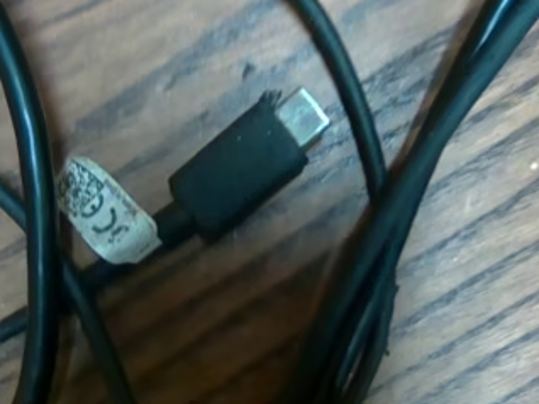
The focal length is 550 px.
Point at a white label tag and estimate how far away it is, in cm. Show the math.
Pixel: (112, 221)
Edges: (61, 172), (145, 256)
Apparent span = √((145 − 61)² + (256 − 172)²) = 119 px
Physical span ≈ 2.0 cm
Distance = focal length × physical span ÷ apparent span = 550 × 2.0 ÷ 119 = 9.2 cm
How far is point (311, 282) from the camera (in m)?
0.097
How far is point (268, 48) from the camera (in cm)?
9.5
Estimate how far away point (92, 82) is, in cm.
9.4
